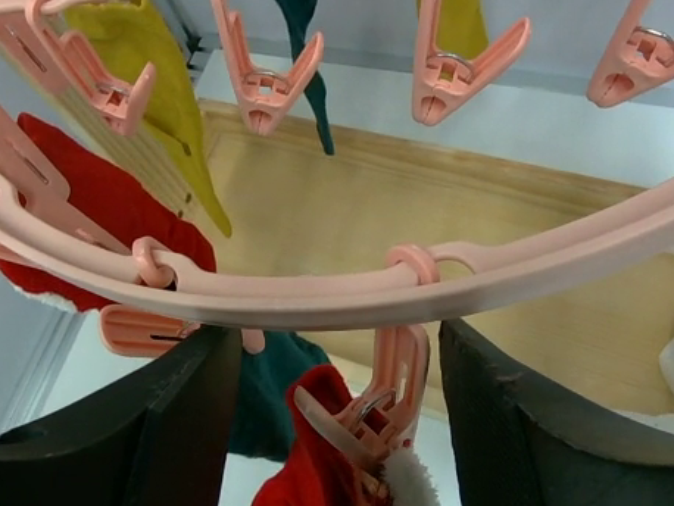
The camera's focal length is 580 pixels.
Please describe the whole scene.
A curved pink plastic frame with several matching clips crosses the view, with dark gripper fingers below it. Red, yellow and dark green cloth items are around it. A light wooden surface and some pale surfaces are behind.
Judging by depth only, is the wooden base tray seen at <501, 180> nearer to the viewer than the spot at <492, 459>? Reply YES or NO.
NO
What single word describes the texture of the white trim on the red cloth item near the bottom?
Fluffy
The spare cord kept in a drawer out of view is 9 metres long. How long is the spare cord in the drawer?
The spare cord is 9 metres long.
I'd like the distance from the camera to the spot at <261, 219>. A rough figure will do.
600mm
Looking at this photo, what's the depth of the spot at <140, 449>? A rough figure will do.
78mm
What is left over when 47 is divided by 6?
A remainder of 5
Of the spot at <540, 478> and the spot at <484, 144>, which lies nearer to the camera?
the spot at <540, 478>
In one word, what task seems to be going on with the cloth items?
Hanging
